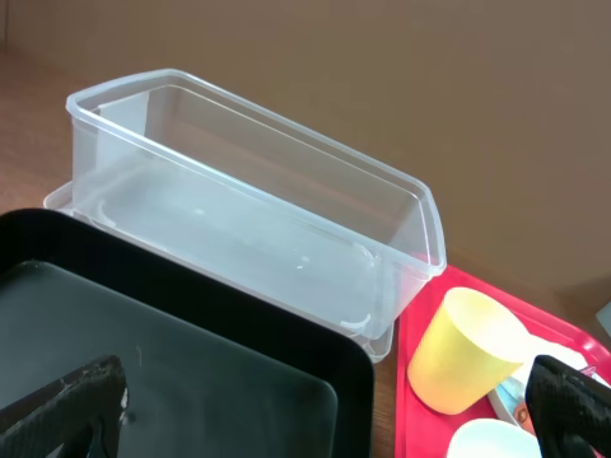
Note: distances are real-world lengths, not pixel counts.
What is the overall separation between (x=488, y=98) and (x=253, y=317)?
423 millimetres

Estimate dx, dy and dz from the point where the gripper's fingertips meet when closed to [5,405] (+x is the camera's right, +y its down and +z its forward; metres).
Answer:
(-0.160, 0.058, 0.127)

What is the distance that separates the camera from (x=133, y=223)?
35.8 centimetres

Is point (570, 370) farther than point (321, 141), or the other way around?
point (321, 141)

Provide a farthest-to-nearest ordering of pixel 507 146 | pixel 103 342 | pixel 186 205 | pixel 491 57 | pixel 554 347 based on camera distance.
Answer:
pixel 507 146 → pixel 491 57 → pixel 554 347 → pixel 186 205 → pixel 103 342

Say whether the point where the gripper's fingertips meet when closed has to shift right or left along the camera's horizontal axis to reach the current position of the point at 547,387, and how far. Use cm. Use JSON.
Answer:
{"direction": "right", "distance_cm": 4.6}

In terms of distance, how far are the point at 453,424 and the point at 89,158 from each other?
0.354 metres

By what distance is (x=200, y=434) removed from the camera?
0.244m

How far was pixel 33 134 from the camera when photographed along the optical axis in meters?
0.445

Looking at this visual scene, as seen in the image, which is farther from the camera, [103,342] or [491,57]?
[491,57]

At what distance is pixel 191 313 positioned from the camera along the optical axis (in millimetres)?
308

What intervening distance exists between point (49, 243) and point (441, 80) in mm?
467

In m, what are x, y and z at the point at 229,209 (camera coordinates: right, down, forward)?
(-0.057, -0.015, 0.318)

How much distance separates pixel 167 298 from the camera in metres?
0.306

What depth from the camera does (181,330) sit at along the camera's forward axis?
0.302m

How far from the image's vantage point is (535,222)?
58.6 cm

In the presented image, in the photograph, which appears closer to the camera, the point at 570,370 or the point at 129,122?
the point at 570,370

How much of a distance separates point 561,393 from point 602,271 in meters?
0.662

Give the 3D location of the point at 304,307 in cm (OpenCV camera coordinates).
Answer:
(0.0, 6.7, 35.6)

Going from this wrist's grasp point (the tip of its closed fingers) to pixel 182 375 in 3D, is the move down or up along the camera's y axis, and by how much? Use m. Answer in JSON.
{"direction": "down", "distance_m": 0.061}

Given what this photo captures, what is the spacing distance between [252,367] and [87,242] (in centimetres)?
14.6

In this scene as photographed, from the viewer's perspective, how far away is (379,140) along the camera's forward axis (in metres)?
0.577

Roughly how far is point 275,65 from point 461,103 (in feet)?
0.830

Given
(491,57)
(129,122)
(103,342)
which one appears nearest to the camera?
(103,342)

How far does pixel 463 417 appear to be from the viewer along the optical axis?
0.331 metres

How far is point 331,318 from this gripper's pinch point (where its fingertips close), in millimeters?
265

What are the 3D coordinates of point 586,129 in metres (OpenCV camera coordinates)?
(0.367, -0.131, 0.514)
